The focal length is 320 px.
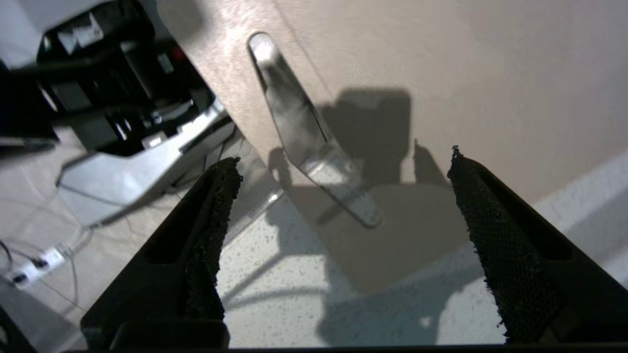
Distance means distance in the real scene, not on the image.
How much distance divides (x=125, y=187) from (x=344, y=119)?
2.512 ft

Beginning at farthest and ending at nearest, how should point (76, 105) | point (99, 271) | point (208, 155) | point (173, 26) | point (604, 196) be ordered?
point (99, 271) > point (208, 155) > point (76, 105) > point (604, 196) > point (173, 26)

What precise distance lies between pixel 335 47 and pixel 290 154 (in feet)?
0.232

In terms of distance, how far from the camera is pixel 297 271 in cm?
23.7

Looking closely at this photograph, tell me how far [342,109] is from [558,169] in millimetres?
150

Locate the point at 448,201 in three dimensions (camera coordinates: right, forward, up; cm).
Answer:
(9.3, 21.8, -1.6)

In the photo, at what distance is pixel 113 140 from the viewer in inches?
32.90

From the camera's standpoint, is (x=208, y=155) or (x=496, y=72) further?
(x=208, y=155)

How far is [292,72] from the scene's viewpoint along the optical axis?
0.625 ft

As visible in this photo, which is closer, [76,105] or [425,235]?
[425,235]

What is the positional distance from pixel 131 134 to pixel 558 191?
3.013ft

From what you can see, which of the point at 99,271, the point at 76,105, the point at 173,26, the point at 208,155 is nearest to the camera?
the point at 173,26

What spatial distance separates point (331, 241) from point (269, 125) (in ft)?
0.301

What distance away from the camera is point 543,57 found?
185 mm

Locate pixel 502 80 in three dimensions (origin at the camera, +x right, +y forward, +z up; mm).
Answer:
(114, 190, 60)

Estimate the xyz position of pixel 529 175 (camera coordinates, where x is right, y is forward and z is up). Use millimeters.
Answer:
(143, 209, 2)

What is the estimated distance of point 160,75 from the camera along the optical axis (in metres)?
0.734

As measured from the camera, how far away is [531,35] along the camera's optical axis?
0.182 meters

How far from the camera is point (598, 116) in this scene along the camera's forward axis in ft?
0.640

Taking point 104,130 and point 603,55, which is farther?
point 104,130

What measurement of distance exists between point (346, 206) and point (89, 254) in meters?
1.180

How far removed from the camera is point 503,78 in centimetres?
18.9

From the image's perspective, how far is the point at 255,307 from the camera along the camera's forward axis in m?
0.244
